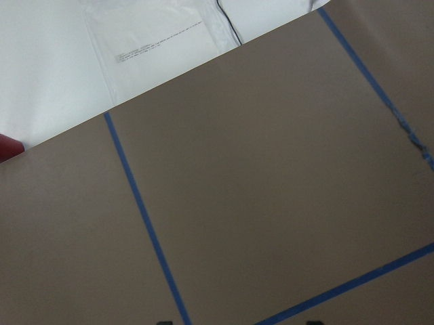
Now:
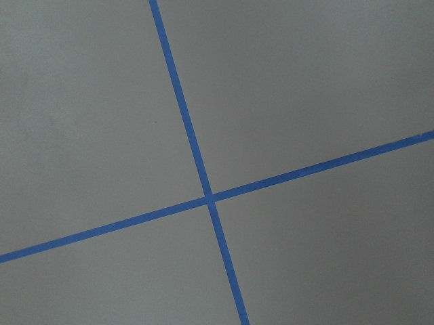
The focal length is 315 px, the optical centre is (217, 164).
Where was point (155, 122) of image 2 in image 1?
[143, 284]
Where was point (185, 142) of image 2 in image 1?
[171, 300]
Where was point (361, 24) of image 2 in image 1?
[307, 174]
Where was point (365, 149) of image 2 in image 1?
[334, 287]
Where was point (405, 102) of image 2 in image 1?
[360, 238]
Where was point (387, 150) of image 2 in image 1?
[354, 286]
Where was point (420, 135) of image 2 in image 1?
[382, 267]
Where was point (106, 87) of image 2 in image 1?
[99, 257]
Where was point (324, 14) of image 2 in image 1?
[274, 170]
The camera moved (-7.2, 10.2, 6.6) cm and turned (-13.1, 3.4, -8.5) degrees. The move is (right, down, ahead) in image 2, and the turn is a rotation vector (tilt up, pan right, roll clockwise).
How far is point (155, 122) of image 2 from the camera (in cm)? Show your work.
Same point in image 1: (143, 284)
Lens distortion: small
Without the rotation = (143, 284) rotated by (13.1, -3.4, 8.5) degrees = (116, 196)
Shift in y = 196 − 122 = 74 px
Pixels from centre = 196 − 164 = 32 px
Depth = (focal length × move down − pixels from centre × move ahead) / shift = (315 × 10.2 − 32 × 6.6) / 74 = (3213 − 211.2) / 74 = 3001.8 / 74 = 40.6 cm
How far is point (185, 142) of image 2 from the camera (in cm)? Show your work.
Same point in image 1: (171, 300)
Lens distortion: small
Without the rotation = (171, 300) rotated by (13.1, -3.4, 8.5) degrees = (142, 213)
Shift in y = 213 − 142 = 71 px
Pixels from centre = 213 − 164 = 49 px
Depth = (focal length × move down − pixels from centre × move ahead) / shift = (315 × 10.2 − 49 × 6.6) / 71 = (3213 − 323.4) / 71 = 2889.6 / 71 = 40.7 cm
